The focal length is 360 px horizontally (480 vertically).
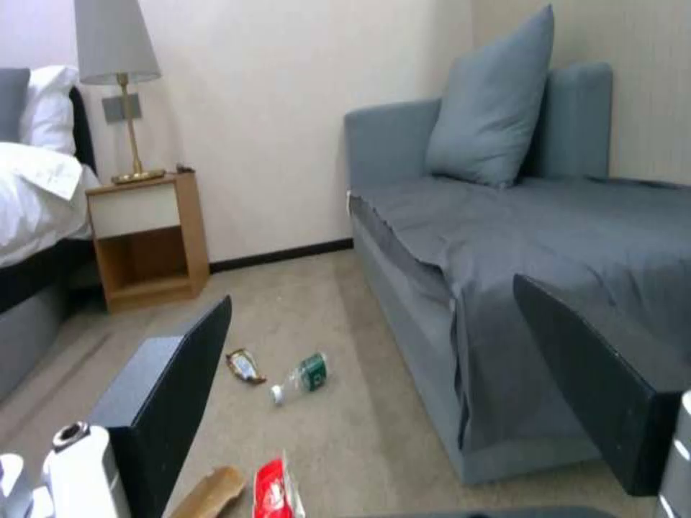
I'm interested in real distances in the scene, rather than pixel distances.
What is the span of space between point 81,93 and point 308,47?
114.8 cm

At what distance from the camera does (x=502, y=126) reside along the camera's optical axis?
4.101ft

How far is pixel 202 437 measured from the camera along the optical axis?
0.86 meters

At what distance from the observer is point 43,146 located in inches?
61.35

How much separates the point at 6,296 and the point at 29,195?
0.27m

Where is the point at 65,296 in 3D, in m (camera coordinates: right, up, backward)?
(-1.261, -0.137, -1.580)

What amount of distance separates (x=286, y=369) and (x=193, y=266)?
0.89 m

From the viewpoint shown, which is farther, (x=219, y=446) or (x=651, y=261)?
(x=219, y=446)

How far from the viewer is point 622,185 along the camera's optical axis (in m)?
0.98

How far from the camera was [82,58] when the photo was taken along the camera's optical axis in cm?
146.3

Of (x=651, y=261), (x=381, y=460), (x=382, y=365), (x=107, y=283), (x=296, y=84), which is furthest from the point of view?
(x=296, y=84)

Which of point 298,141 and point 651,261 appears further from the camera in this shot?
point 298,141

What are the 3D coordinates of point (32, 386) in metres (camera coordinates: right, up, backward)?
(-1.029, -0.323, -1.155)

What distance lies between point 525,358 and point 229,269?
174.8 centimetres

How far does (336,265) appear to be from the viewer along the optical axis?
1.87 metres

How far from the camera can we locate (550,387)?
0.54 meters

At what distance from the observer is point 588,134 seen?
113.6cm

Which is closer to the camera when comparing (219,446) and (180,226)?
(219,446)

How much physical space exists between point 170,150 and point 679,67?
2.03m

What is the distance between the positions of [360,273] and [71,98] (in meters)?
1.54

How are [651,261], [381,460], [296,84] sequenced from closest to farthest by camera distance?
1. [651,261]
2. [381,460]
3. [296,84]

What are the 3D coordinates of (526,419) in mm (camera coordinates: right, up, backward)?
(284, -193, -552)

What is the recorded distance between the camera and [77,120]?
5.668 ft
